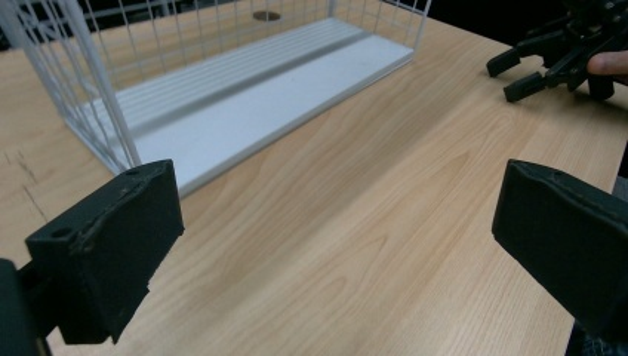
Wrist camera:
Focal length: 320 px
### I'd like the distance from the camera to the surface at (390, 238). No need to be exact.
Approx. 10 inches.

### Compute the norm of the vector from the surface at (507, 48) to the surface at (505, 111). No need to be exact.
Approx. 8 inches.

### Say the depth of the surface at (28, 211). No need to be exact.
Approx. 9 inches.

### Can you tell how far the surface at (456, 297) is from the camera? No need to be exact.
Approx. 8 inches.

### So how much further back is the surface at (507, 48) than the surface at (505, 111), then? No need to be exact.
Approx. 6 inches.

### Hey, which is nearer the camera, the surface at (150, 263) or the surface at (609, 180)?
The surface at (150, 263).

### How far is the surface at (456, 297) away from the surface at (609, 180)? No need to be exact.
Approx. 9 inches.

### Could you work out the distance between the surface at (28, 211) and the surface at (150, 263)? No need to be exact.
Approx. 9 inches.

